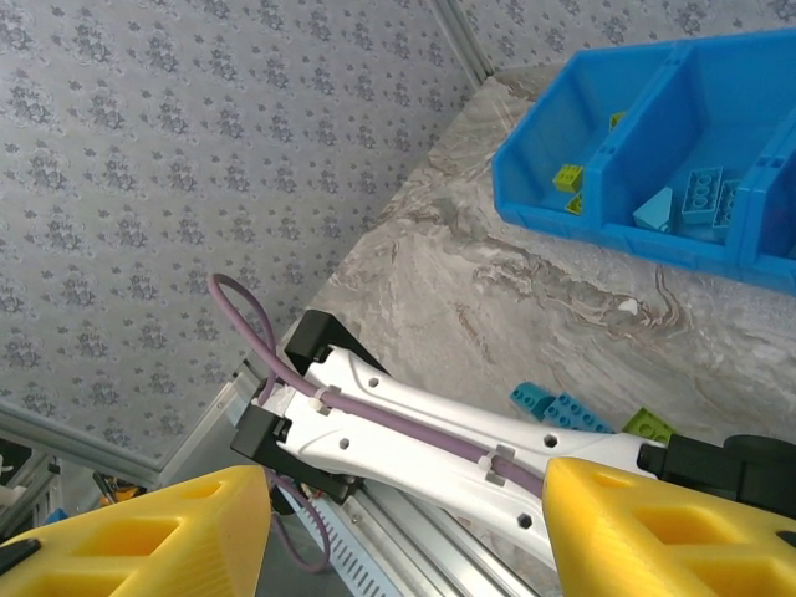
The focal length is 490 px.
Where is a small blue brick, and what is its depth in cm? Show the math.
Pixel: (529, 397)
Opposite edges: (516, 388), (546, 408)
Size in the image = sqrt((546 - 516)**2 + (408 - 388)**2) = 36 px
Real size ~ 3.6 cm
Distance from the camera = focal length * real size / size in the image = 490 * 3.6 / 36 = 49.0 cm
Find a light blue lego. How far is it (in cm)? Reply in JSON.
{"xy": [653, 217], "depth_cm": 53.0}
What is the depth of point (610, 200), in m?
0.53
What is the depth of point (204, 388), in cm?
87.8
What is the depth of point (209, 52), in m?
0.73
